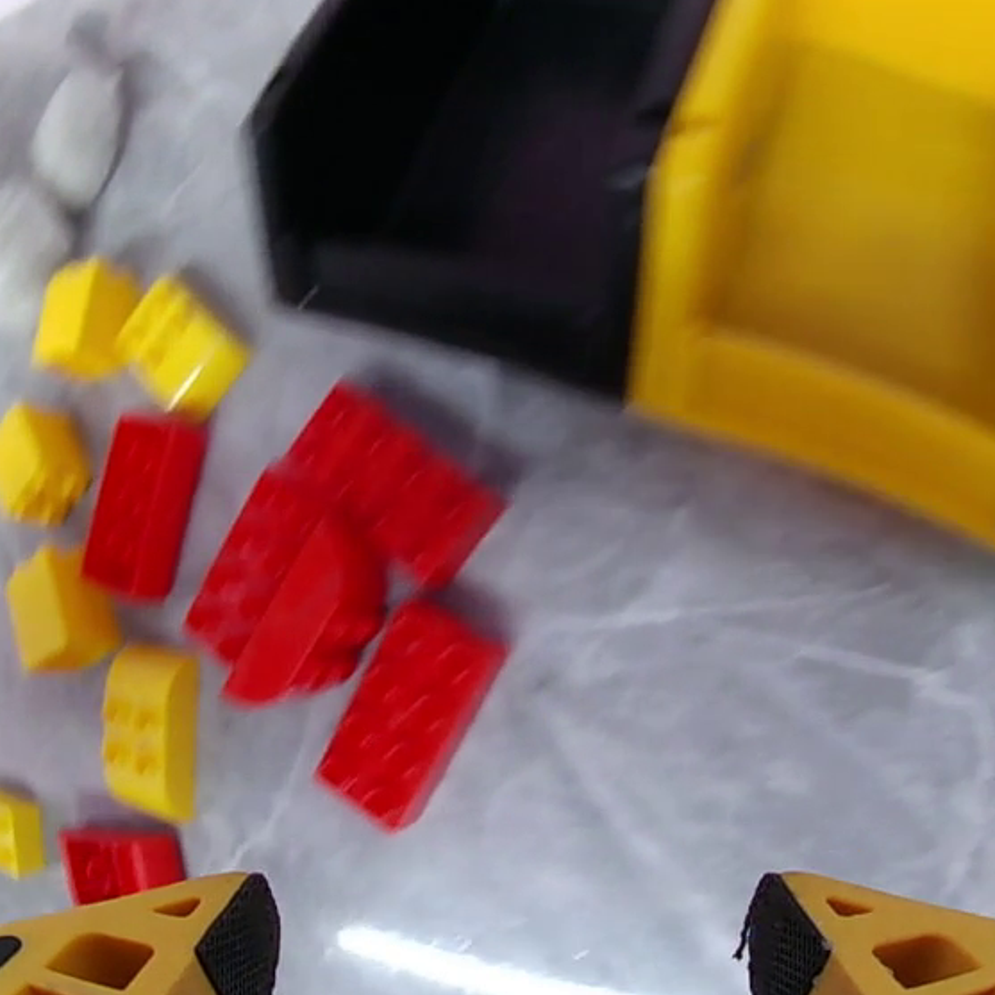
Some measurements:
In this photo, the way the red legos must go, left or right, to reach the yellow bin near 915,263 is right.
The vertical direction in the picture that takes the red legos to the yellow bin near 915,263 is up.
